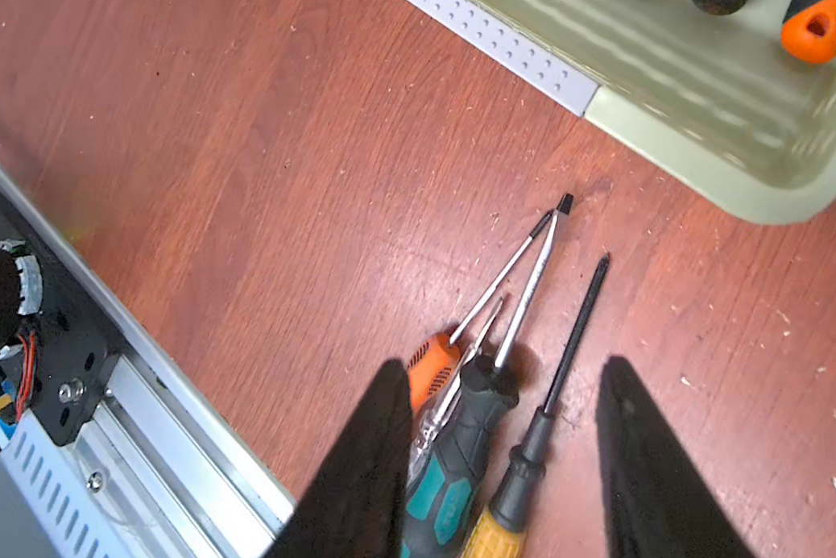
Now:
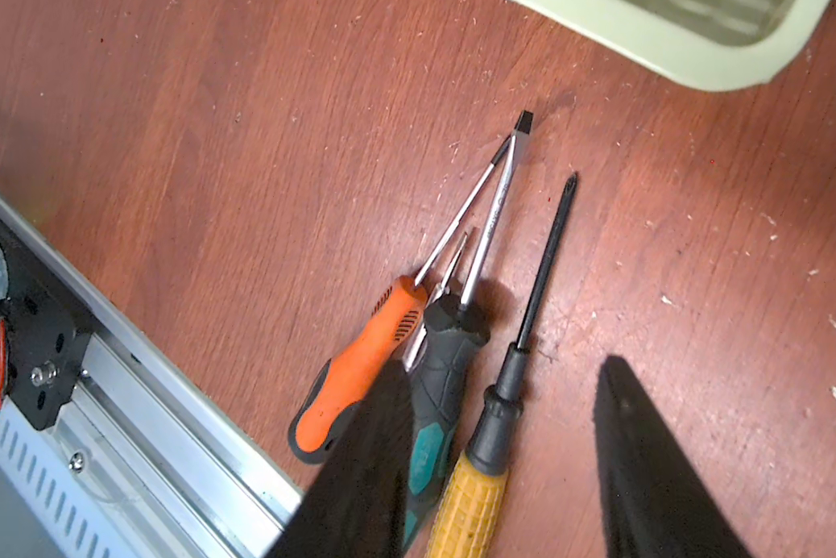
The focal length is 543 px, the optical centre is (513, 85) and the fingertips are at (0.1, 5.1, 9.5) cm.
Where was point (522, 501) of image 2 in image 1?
out of view
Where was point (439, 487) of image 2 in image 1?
[461, 539]
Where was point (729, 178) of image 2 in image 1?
[749, 275]
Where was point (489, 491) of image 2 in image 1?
[509, 547]
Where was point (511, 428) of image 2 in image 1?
[532, 488]
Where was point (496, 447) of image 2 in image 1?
[518, 505]
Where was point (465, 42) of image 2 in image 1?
[512, 121]
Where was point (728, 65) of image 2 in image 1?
[772, 201]
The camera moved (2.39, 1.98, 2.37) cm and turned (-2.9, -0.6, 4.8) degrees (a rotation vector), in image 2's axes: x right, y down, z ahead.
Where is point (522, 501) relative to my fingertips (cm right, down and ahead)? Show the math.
Match in image 1: out of view, so can't triangulate
Depth ~ 21.4 cm
Right of the camera ~ 0.3 cm
Down from the camera ~ 15.3 cm
From the fingertips = (right, down, depth) - fingertips = (0.3, 15.3, 21.4) - (0.1, 5.1, 9.5) = (0.2, 10.2, 11.9) cm
Is that point where the fingertips would close? no
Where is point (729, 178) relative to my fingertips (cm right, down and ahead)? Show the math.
Match in image 1: (749, 275)
Lens distortion: small, but non-square pixels can throw off triangulation
Depth ~ 19.0 cm
Right of the camera ~ 7.6 cm
Down from the camera ~ 3.0 cm
From the fingertips = (right, down, depth) - fingertips = (7.6, 3.0, 19.0) - (0.1, 5.1, 9.5) = (7.5, -2.1, 9.5) cm
Is that point where the fingertips would close? no
